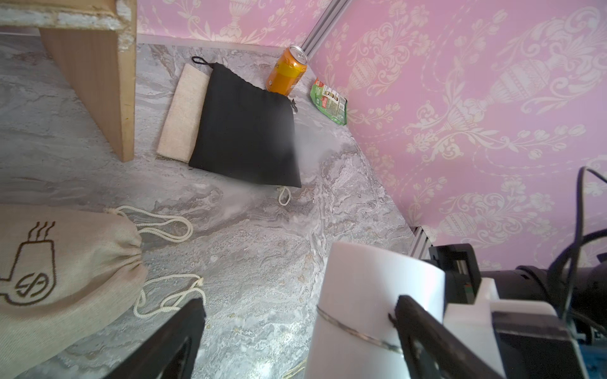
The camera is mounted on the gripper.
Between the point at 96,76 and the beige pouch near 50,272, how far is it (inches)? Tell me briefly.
I get 7.4 inches.
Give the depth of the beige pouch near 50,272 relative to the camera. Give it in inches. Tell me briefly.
I'd estimate 7.3 inches.
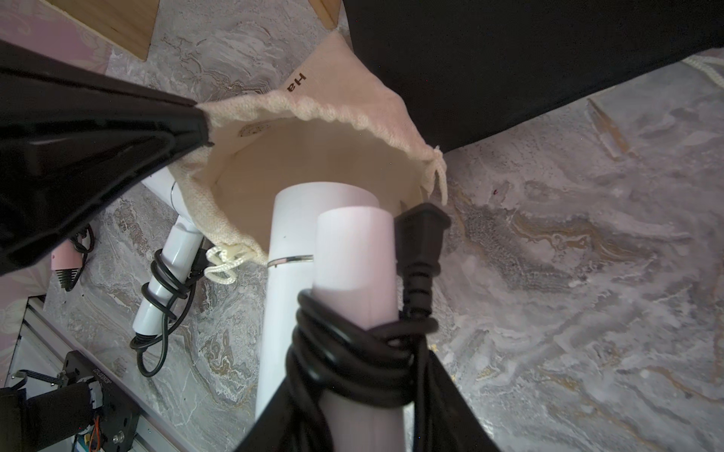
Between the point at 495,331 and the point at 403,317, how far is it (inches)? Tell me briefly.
I get 6.1 inches.
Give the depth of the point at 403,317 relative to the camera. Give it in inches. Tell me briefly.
I'd estimate 3.5 inches.
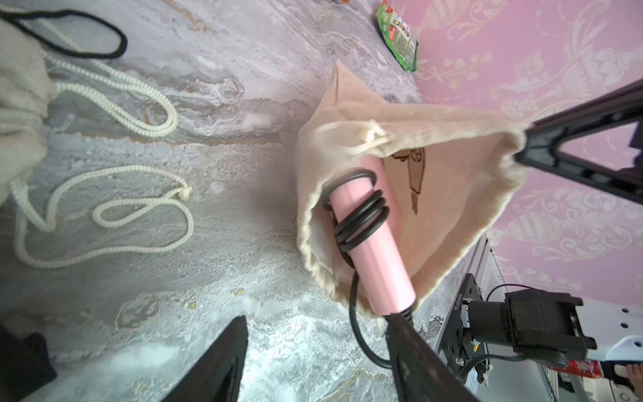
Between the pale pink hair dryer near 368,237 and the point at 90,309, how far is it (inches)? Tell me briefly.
I get 6.5 inches.
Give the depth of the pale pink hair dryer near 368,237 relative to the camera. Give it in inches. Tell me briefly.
I'd estimate 5.4 inches.
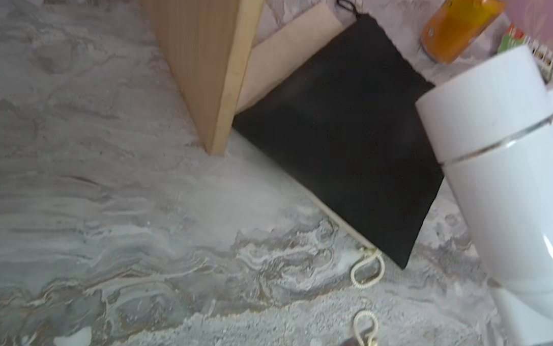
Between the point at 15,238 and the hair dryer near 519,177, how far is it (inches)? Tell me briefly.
I get 13.2 inches.
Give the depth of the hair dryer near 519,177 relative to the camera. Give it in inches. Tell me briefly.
I'd estimate 6.2 inches.
